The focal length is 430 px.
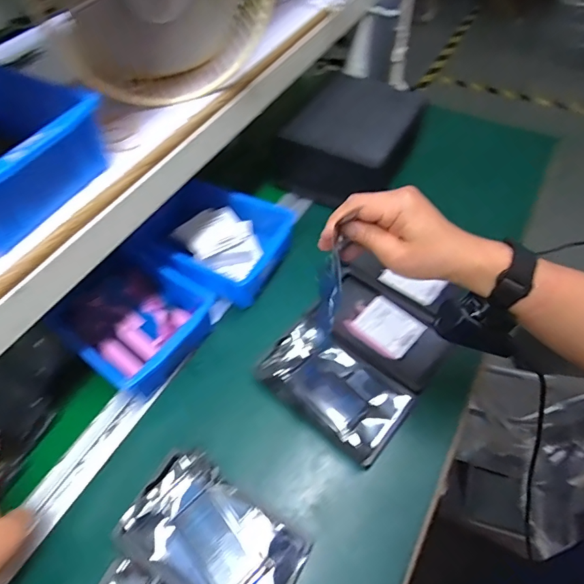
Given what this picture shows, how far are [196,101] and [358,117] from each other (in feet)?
0.970

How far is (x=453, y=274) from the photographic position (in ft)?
1.200

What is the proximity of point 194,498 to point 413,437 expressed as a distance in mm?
226

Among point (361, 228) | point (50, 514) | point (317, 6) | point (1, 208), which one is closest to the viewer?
point (1, 208)

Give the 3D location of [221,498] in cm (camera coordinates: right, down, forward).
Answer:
(-6.7, 19.6, 42.2)

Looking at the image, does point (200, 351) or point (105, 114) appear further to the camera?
point (200, 351)

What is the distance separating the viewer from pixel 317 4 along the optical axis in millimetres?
520

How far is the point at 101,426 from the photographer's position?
1.548 feet

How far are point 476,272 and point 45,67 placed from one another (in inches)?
20.22

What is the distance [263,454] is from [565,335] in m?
0.305

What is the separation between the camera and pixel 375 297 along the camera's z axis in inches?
21.79

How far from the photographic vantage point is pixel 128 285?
525mm

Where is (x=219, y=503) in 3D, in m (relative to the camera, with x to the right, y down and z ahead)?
(-0.069, 0.200, 0.419)

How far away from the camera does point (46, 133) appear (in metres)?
0.287

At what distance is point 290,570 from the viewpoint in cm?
38.9

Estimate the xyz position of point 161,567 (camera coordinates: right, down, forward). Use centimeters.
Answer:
(-11.4, 23.9, 38.6)

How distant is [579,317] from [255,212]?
37.7 centimetres

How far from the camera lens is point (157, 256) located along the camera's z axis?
53.1cm

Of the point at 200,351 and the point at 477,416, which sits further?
the point at 477,416

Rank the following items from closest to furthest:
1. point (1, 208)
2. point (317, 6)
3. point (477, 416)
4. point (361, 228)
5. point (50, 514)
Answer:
point (1, 208)
point (361, 228)
point (50, 514)
point (317, 6)
point (477, 416)

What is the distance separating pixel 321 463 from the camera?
17.62 inches

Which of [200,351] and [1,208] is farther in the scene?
[200,351]

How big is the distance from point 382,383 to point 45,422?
0.359 m
